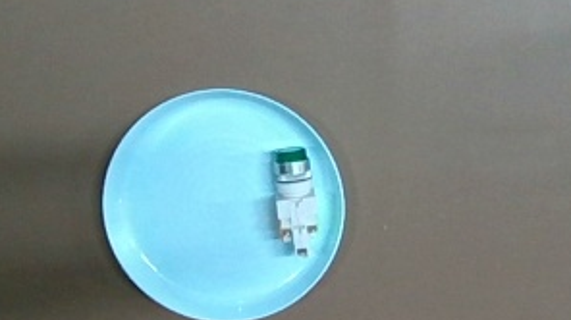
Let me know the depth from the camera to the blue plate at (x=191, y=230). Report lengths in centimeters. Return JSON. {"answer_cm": 58.4}
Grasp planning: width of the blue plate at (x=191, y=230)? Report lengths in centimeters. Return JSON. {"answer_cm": 18.3}
